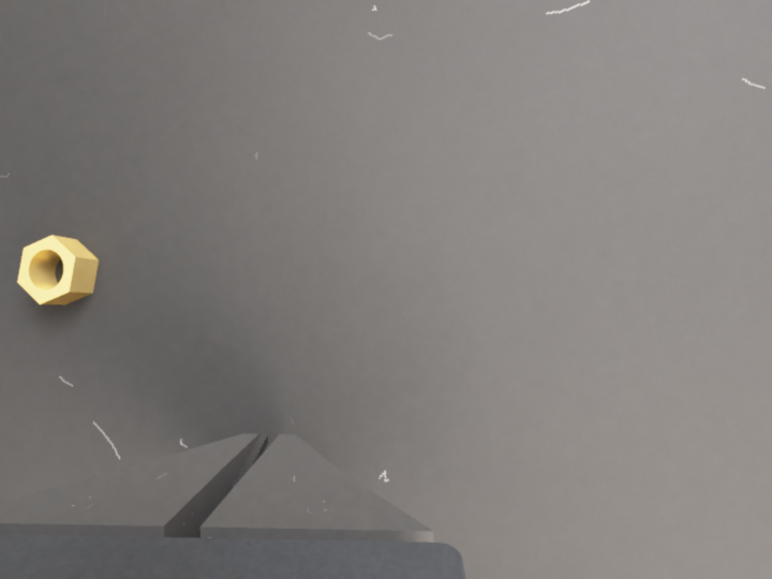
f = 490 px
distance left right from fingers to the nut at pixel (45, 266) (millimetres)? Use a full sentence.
The lateral move that lines the hand up with the nut at pixel (45, 266) is 66 millimetres to the left.
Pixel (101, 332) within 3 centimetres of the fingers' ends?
no
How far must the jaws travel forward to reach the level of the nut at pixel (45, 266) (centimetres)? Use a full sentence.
In the pointing direction, the distance still to close between the jaws and the nut at pixel (45, 266) is 2.3 centimetres.
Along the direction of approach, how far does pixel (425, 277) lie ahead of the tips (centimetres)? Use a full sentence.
Along where the gripper points, the separation between its tips and pixel (425, 277) is 0.8 centimetres.
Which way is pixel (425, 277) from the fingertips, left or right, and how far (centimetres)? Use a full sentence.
The left/right displacement of pixel (425, 277) relative to the tool tip is 3.8 centimetres to the right.
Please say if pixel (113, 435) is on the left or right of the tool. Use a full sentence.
Pixel (113, 435) lies to the gripper's left.
